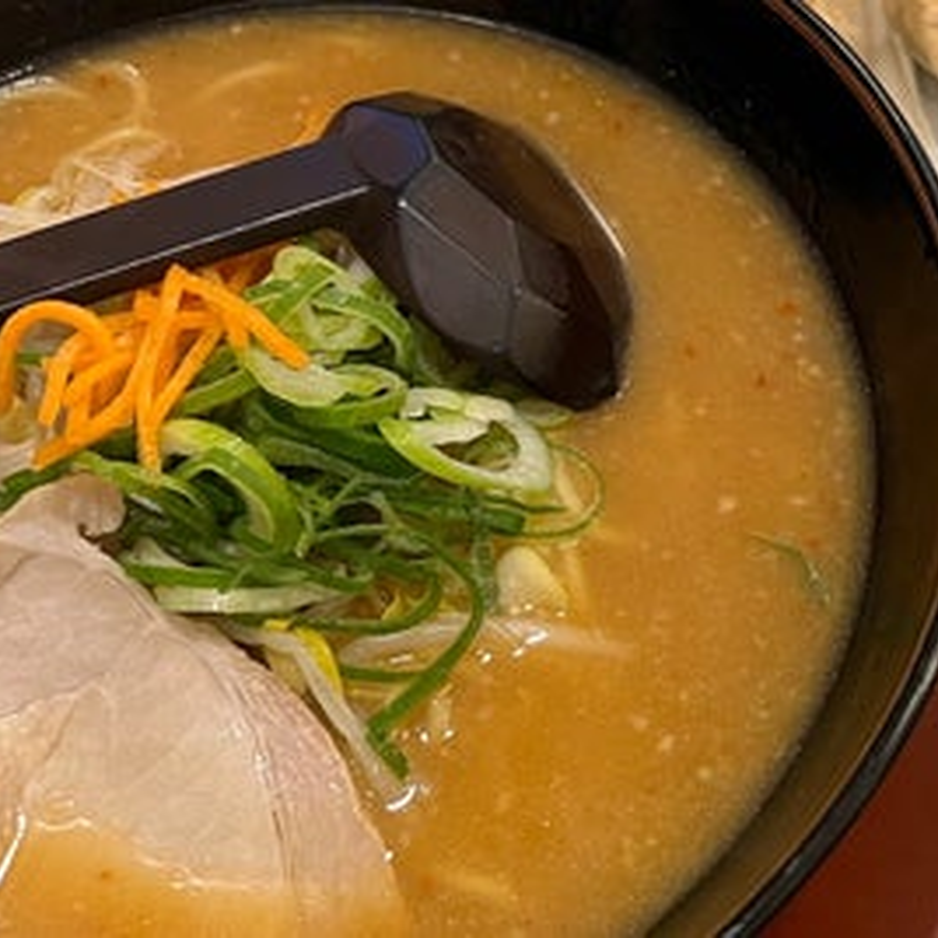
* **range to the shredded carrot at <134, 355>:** 0.371 m
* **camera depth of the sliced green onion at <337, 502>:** 0.379 m
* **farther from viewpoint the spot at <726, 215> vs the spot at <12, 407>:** The spot at <726, 215>
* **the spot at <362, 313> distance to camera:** 0.388 m
